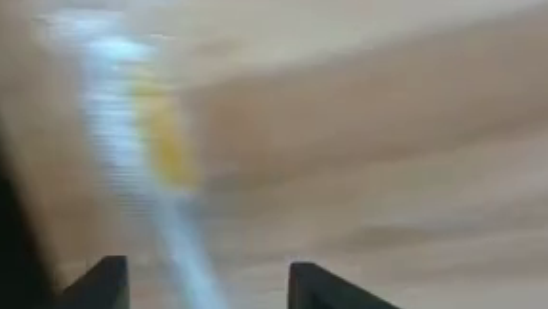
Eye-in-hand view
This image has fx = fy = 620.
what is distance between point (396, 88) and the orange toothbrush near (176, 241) As the crow flies, point (396, 88) to the orange toothbrush near (176, 241) is 56 millimetres.
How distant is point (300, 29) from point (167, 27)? The real-world distance between point (167, 27) and point (300, 29) is approximately 25 millimetres.
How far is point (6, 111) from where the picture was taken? Point (6, 111) is at a depth of 134 millimetres.
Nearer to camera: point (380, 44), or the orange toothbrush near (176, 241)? Of the orange toothbrush near (176, 241) and point (380, 44), the one nearer the lens is point (380, 44).
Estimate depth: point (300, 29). The range from the camera to point (300, 29) is 107 millimetres.
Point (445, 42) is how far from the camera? Along the camera's viewing axis, point (445, 42) is 102 millimetres out.
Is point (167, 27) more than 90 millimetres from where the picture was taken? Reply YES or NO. YES
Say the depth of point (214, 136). From the viewpoint of this photo, point (214, 136) is 120 millimetres away.
